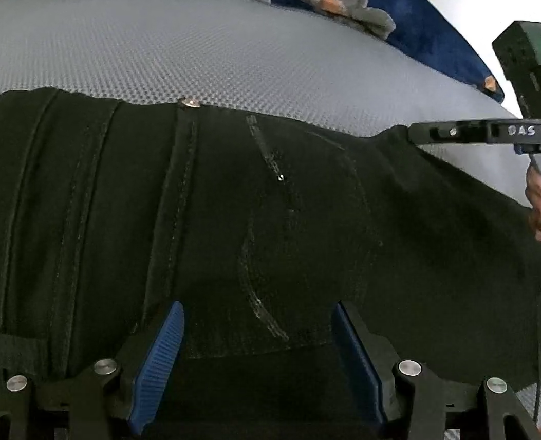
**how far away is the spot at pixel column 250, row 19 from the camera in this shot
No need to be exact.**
347 mm

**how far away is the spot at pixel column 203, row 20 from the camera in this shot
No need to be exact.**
310 mm

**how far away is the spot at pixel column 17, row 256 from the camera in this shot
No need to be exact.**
88 mm

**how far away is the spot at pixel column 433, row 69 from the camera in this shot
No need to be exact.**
479 mm

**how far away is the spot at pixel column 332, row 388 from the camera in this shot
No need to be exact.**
129 mm

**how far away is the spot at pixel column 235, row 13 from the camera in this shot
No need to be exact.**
348 mm

